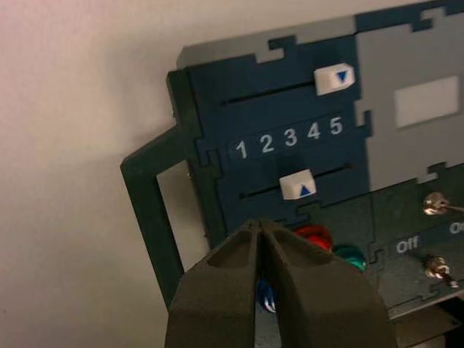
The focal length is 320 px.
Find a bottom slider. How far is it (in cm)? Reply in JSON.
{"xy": [298, 185], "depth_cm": 17.6}
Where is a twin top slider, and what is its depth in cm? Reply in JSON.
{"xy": [334, 77], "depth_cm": 16.5}
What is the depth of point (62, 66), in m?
0.223
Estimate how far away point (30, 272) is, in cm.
25.2
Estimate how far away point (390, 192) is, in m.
0.210
